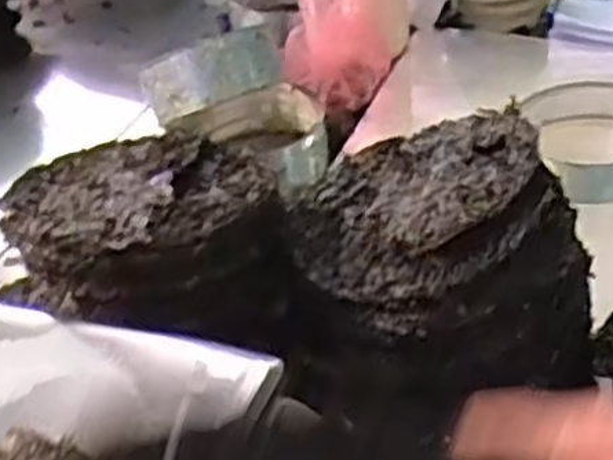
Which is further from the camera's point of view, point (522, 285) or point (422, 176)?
point (422, 176)

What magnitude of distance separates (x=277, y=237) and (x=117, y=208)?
119 millimetres

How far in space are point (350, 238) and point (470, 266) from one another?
0.10 m

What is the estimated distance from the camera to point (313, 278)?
65.9cm

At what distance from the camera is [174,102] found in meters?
1.17

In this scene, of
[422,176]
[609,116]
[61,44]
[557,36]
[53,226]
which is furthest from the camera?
[61,44]

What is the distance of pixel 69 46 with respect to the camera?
155.6 cm

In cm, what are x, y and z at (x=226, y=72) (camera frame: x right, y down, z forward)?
(-9.8, -19.3, 115.4)

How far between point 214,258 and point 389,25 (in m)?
0.79

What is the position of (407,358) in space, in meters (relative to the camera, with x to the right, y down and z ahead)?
(0.068, 0.086, 0.628)

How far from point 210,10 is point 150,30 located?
4.04 inches

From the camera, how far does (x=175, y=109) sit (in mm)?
1180

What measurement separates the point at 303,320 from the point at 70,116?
55.49 inches

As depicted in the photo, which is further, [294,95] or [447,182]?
[294,95]

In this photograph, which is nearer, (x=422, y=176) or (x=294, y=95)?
(x=422, y=176)

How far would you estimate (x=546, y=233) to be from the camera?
64.1 cm

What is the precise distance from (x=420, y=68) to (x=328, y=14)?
18.5 centimetres

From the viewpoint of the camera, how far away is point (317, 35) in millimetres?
1280

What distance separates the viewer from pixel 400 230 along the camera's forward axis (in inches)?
25.36

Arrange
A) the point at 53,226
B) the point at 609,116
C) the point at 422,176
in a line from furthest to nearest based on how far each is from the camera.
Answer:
the point at 609,116
the point at 422,176
the point at 53,226

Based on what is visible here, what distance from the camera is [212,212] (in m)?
0.66

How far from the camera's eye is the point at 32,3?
65.24 inches

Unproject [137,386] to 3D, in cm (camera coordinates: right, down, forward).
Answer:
(-9.8, 9.0, 54.7)
